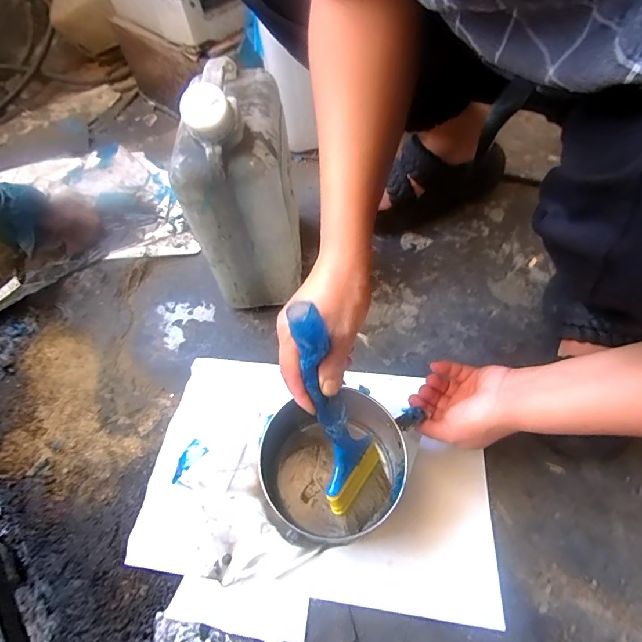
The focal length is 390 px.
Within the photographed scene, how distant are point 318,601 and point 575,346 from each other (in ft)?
1.250

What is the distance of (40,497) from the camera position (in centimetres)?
43.0

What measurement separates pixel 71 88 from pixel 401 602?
1.131 m

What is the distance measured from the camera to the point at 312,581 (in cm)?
38.2

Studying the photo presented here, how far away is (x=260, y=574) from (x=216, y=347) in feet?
0.923

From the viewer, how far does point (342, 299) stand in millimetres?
303

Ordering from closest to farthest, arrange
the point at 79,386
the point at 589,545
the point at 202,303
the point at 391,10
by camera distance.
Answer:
the point at 391,10 → the point at 589,545 → the point at 79,386 → the point at 202,303

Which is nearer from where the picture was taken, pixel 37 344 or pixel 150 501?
pixel 150 501

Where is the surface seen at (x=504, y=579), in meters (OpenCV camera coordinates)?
(0.175, 0.247, 0.374)

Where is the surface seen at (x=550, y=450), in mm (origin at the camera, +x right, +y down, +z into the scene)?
(260, 146, 443)

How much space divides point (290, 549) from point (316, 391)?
0.621ft

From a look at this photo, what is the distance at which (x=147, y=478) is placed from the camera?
442mm

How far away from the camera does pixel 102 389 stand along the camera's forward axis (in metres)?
0.505

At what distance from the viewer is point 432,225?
639mm

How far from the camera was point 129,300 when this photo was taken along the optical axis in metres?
0.590

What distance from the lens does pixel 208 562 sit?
393 millimetres

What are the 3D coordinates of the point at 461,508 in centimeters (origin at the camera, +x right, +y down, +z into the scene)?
(14.7, 19.7, 41.2)

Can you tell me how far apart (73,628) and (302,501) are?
9.29 inches

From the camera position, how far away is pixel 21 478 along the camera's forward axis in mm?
441

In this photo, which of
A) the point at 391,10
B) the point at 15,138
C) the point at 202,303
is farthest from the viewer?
the point at 15,138

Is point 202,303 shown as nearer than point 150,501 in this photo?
No

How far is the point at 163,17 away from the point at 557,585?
97.1cm

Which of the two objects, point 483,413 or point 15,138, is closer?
point 483,413
